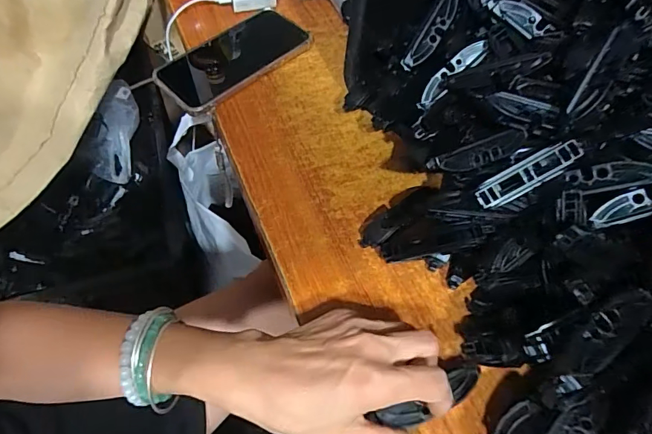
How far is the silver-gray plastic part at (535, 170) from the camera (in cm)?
30.0
